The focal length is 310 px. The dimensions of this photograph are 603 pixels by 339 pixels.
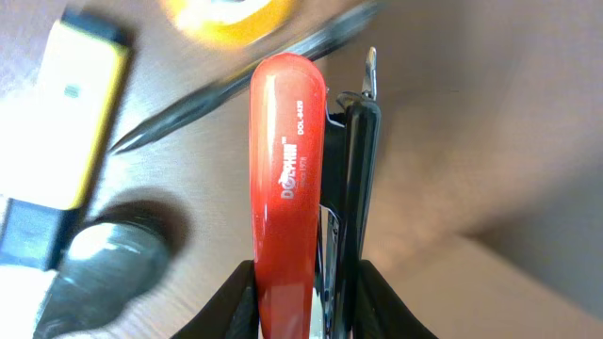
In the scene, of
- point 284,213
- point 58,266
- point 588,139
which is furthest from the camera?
point 588,139

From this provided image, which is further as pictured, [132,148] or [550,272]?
[550,272]

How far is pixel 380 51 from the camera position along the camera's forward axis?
0.167 metres

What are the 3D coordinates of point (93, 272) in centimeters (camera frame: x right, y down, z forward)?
(-10.0, 4.9, 14.5)

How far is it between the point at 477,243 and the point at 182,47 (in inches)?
9.08

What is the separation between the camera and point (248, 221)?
17.6 centimetres

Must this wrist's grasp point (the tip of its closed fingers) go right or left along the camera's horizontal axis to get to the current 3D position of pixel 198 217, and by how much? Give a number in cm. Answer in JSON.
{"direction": "left", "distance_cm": 5.7}

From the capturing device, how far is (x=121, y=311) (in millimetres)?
155

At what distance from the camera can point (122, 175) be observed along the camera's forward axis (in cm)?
15.3

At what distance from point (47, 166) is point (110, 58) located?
5.4cm

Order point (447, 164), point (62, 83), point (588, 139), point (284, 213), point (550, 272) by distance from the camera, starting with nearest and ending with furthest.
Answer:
1. point (284, 213)
2. point (62, 83)
3. point (447, 164)
4. point (588, 139)
5. point (550, 272)

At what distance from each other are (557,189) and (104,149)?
299mm

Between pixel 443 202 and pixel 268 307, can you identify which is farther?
pixel 443 202

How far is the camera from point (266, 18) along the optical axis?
13.5 centimetres

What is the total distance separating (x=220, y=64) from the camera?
15.0 cm

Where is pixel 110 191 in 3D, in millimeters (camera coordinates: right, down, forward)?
(-98, 11, 154)

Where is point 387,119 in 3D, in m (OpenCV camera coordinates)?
(0.049, -0.030, 0.179)

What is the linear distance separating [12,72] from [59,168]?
45 millimetres

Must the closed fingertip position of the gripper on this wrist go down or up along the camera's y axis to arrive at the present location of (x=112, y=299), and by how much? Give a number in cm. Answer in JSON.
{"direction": "down", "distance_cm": 3.1}

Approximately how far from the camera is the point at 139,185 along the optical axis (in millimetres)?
156

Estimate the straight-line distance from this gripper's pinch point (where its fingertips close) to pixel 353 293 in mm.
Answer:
20

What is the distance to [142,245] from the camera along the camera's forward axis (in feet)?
0.484

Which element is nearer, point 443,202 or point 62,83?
point 62,83

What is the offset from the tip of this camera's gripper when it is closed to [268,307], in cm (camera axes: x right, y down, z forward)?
(-0.8, 0.1, -1.9)

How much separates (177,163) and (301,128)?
0.371ft

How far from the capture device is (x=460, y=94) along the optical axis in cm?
18.6

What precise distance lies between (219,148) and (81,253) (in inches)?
3.16
